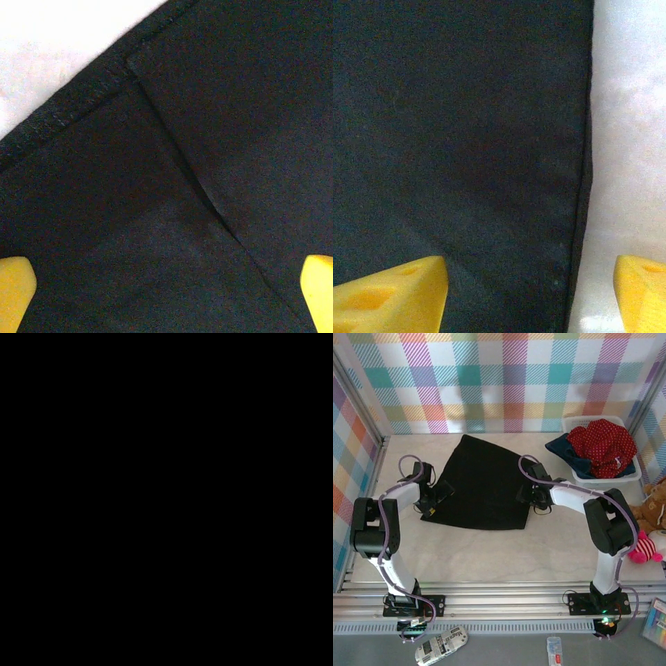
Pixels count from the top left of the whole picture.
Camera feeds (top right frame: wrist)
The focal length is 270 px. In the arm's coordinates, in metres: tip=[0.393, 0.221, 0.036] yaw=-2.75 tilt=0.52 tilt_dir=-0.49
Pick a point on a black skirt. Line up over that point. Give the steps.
Black skirt: at (445, 139)
Where the gripper would land: (544, 252)
Error right in the picture ~ -0.045 m
Error up in the picture ~ 0.046 m
Picture right, in the arm's axes = (cos(yaw), sin(yaw)) = (cos(-2.75), sin(-2.75)) = (-0.924, -0.382)
Picture up, in the arm's axes = (-sin(yaw), cos(yaw)) = (0.382, -0.924)
Move = error right * picture right + error up * picture up = -0.045 * (-0.924, -0.382) + 0.046 * (0.382, -0.924) = (0.059, -0.025) m
Target = tip + move = (0.393, 0.221) + (0.059, -0.025) = (0.452, 0.196) m
Length of the move = sqrt(0.059**2 + (-0.025)**2) = 0.064 m
Already lined up (within 0.02 m)? 0.064 >= 0.02, so no
